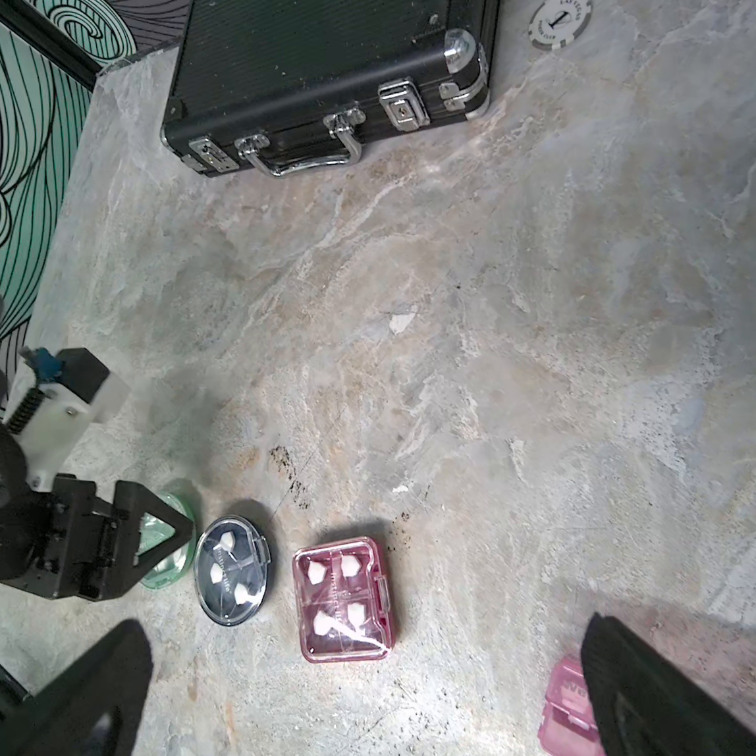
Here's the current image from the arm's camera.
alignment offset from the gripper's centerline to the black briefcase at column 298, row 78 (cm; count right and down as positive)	-4.4, -13.6
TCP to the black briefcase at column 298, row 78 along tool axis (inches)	13.3
